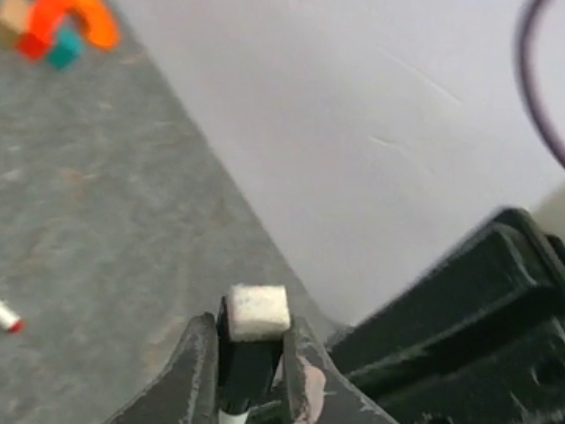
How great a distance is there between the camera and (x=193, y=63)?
31.67 inches

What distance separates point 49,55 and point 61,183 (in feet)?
0.465

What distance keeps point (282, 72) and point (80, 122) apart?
25.9 cm

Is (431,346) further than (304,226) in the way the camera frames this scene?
No

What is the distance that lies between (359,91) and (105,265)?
0.359 metres

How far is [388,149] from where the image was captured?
2.452 feet

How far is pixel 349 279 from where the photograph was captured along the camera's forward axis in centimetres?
78.9

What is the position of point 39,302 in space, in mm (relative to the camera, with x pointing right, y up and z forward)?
(-164, -61, 449)

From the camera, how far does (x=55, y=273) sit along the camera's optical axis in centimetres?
47.4

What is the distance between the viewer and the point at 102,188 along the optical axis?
574 millimetres

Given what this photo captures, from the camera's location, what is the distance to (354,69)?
29.35 inches

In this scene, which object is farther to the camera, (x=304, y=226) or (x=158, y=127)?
(x=304, y=226)

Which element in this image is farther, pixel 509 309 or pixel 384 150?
pixel 384 150

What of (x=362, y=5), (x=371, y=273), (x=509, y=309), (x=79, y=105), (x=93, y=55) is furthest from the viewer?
(x=371, y=273)

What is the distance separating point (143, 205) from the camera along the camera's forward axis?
0.607 m

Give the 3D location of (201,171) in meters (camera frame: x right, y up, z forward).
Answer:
(-0.088, 0.043, 0.729)

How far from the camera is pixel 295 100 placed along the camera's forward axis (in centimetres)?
77.2

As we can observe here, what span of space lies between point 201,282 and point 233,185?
7.43 inches

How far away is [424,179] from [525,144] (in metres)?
0.107

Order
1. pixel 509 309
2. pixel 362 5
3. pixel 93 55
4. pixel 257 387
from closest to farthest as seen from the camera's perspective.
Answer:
pixel 257 387, pixel 509 309, pixel 93 55, pixel 362 5

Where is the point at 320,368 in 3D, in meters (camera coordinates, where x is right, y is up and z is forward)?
(0.006, -0.026, 0.110)

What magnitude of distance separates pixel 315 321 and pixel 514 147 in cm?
28.0

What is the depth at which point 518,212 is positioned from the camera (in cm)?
19.4
